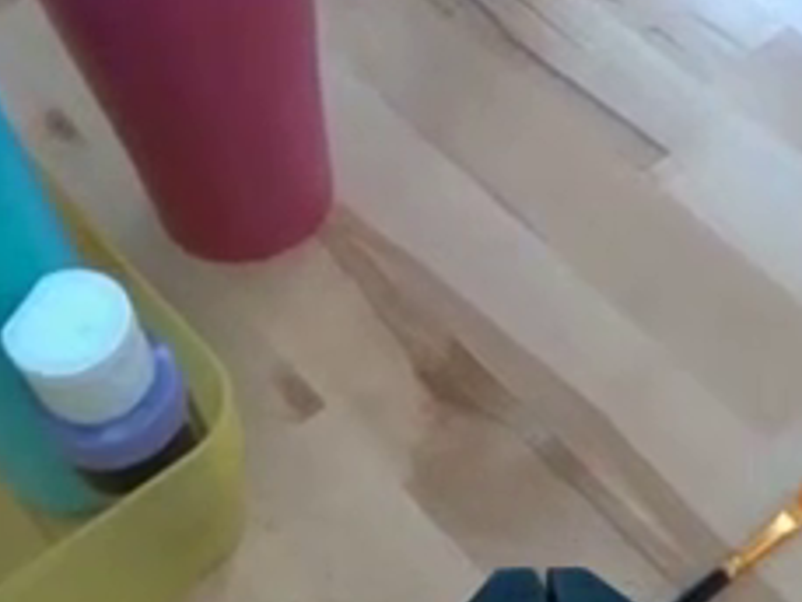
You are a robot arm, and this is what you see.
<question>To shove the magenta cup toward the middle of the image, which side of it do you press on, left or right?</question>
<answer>Left</answer>
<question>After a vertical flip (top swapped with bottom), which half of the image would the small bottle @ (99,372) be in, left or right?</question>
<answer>Left</answer>
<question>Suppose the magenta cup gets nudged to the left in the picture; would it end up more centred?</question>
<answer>No</answer>
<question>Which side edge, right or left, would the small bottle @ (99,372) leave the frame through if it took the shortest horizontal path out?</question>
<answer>Left</answer>
